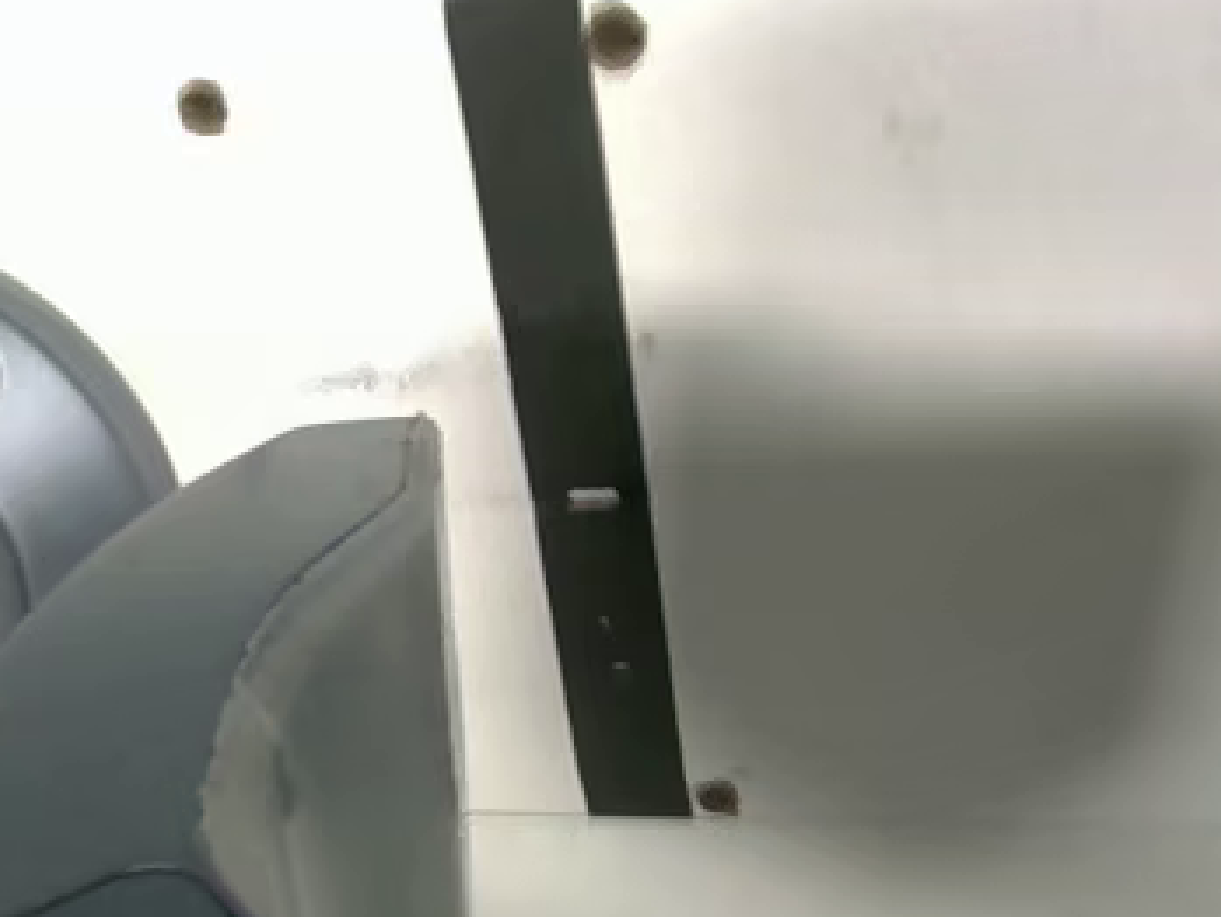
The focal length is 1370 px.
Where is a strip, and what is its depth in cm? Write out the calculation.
Pixel: (565, 383)
Endpoints: (517, 407), (635, 390)
Size in the image = √((635 − 517)² + (407 − 390)²) = 119 px
Real size ≈ 1.9 cm
Distance = focal length × real size ÷ size in the image = 1370 × 1.9 ÷ 119 = 21.9 cm
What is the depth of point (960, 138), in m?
0.187
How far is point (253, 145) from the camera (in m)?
0.212
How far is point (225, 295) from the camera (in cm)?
22.6
